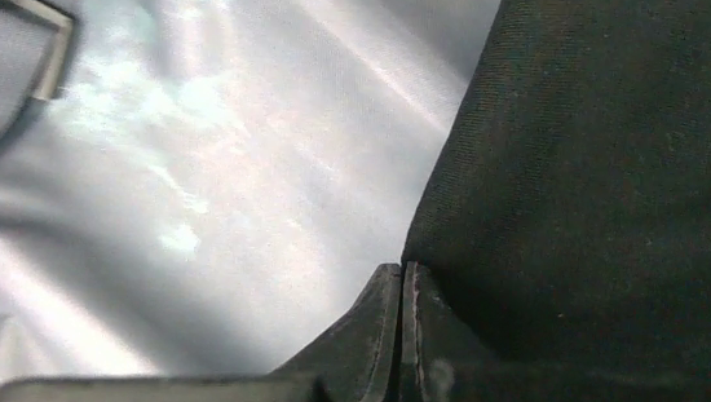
Q1. which is deeper the spot at x=482, y=191 or the spot at x=69, y=353
A1. the spot at x=69, y=353

Q2. Is it more than 41 cm from the camera to the spot at x=261, y=260?
A2. nope

Q3. The spot at x=301, y=224 and the spot at x=482, y=191: distance? I need it in centimeters.
A3. 6.7 cm

Q4. Say which is more distant from the camera: the spot at x=392, y=206 or the spot at x=528, y=219.
A4. the spot at x=392, y=206

Q5. Distance of the spot at x=301, y=224 from the lens? I need it in centimeters.
A5. 19.1 cm

Q6. How much distance separates the camera from the spot at x=42, y=88? I need it in centimeters.
A6. 18.8 cm

